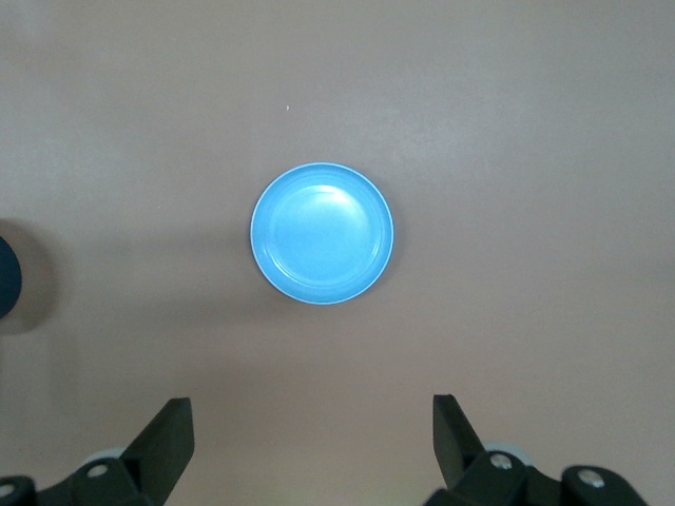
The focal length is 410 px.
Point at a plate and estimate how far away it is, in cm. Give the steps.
Pixel: (322, 233)
Opposite edges: (271, 183), (372, 284)
Size in pixels = √((372 - 271)² + (284 - 183)²) = 143 px
Physical size ≈ 19.9 cm
Depth = focal length · physical size / size in pixels = 410 · 19.9 / 143 = 57.1 cm
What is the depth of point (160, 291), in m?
0.600
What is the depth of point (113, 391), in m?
0.628
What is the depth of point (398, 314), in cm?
60.7
